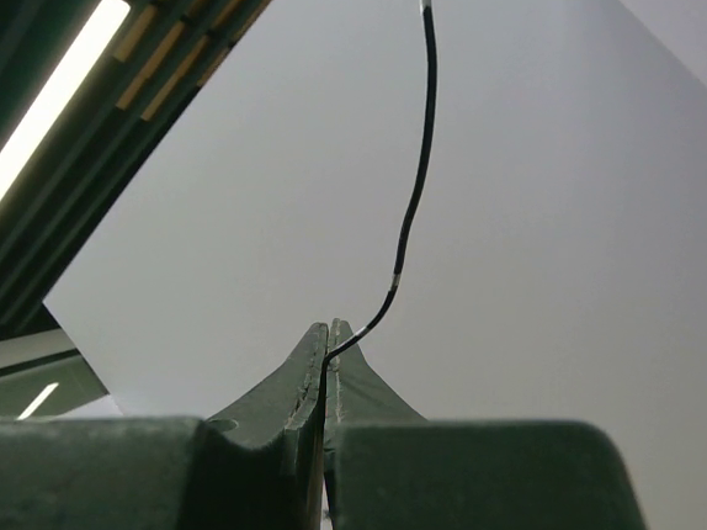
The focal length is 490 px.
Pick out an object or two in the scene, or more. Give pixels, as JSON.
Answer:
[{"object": "thin black wire", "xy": [416, 194]}]

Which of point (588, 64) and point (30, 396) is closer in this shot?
point (588, 64)

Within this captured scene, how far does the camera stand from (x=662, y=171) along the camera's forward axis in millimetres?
631

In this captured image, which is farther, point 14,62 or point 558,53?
point 14,62

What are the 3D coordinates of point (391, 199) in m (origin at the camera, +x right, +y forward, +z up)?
(0.055, 0.724, 0.097)

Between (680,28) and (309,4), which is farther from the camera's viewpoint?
(309,4)

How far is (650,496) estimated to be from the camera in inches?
26.80

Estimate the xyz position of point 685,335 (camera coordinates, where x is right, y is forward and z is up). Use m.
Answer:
(0.439, 0.642, -0.094)

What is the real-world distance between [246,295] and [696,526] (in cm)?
74.1

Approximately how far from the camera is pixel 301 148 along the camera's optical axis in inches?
30.15

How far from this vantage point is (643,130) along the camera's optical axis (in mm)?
634

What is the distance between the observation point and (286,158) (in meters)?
0.78

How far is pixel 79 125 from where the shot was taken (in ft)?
7.34

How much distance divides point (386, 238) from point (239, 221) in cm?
25.9

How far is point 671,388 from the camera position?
655 mm

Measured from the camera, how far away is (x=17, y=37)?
1794 millimetres

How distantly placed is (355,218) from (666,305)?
444 millimetres

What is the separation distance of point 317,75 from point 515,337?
0.49 meters
